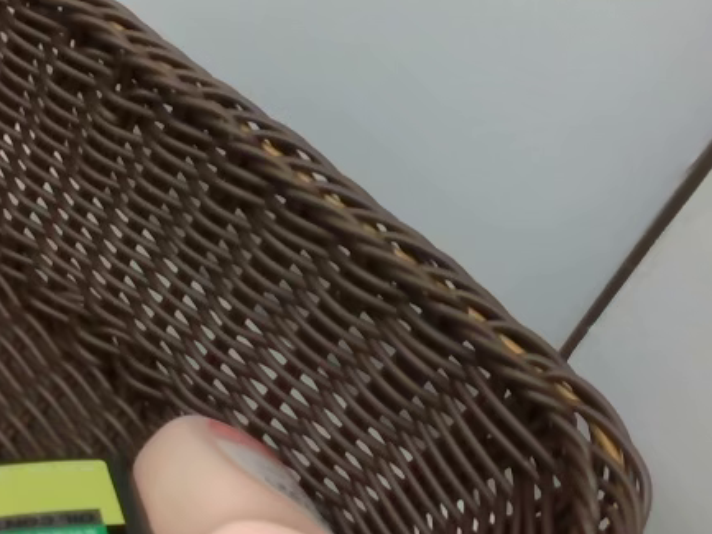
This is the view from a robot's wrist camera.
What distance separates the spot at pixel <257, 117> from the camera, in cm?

26.6

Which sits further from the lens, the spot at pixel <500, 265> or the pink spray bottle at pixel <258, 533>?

spot at pixel <500, 265>

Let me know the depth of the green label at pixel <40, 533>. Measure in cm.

21.2

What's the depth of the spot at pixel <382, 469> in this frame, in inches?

10.7

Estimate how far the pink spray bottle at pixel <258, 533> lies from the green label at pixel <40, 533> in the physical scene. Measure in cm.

5.0

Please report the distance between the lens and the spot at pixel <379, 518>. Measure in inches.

10.7

